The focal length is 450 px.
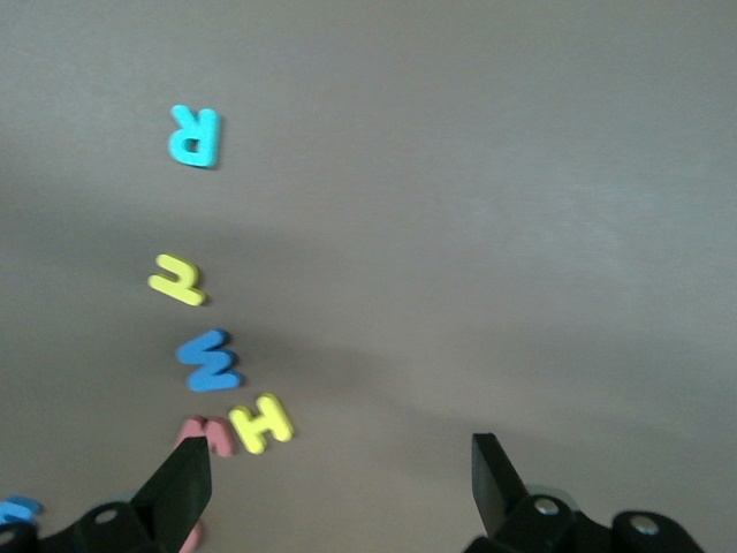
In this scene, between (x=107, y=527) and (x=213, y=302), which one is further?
(x=213, y=302)

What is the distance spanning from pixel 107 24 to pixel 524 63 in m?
0.252

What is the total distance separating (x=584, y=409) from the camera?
0.952ft

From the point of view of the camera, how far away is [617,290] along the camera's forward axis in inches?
11.06

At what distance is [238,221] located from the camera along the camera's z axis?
27.9cm

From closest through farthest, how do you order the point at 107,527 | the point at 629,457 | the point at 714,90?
the point at 107,527 → the point at 714,90 → the point at 629,457

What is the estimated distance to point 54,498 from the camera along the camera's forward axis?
0.996 ft

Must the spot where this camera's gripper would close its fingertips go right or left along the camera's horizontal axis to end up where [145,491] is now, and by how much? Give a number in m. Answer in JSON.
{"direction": "left", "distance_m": 0.048}

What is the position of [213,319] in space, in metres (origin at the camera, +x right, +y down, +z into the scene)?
(-0.101, 0.027, 0.287)

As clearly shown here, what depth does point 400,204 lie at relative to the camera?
27.7 cm

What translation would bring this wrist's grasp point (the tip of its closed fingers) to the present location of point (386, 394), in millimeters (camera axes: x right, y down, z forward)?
(21, 16, 127)

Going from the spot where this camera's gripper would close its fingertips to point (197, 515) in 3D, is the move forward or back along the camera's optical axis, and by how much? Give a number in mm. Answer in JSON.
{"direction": "back", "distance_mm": 25}

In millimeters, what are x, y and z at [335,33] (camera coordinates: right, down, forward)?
(-21, -147, 266)

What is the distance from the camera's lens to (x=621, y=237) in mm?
277

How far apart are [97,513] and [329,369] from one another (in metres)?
0.190

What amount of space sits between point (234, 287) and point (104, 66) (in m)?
0.156

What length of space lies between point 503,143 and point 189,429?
270mm

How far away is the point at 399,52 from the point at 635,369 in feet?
0.818

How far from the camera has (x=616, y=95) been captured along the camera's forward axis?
268 mm

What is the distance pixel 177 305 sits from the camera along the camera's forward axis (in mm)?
286

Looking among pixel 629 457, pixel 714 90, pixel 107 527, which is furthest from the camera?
pixel 629 457

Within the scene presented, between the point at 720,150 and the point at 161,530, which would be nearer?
the point at 161,530

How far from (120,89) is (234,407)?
212mm

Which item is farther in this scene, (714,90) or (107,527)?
(714,90)

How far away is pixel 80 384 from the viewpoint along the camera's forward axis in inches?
11.53

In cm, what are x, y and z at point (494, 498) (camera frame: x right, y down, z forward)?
(3.4, 6.0, 12.1)

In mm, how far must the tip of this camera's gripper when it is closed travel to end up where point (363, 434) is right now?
138
